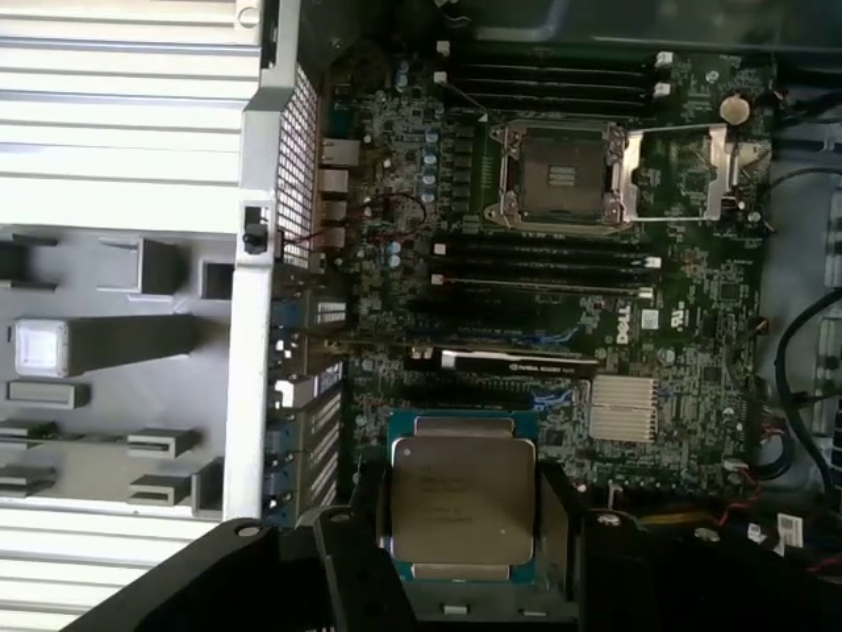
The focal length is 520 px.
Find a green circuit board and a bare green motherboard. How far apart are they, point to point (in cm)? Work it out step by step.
Green circuit board: pixel (674, 336), depth ≈ 36.3 cm
Bare green motherboard: pixel (647, 295), depth ≈ 34.5 cm
Offset across the image ≈ 3.8 cm
Depth offset = 36.3 − 34.5 = 1.8 cm
Straight-line distance = √(offset across the image² + depth offset²) = √(3.8² + 1.8²) = 4.2 cm
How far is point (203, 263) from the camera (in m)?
0.351
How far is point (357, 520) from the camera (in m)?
0.111
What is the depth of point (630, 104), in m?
0.355
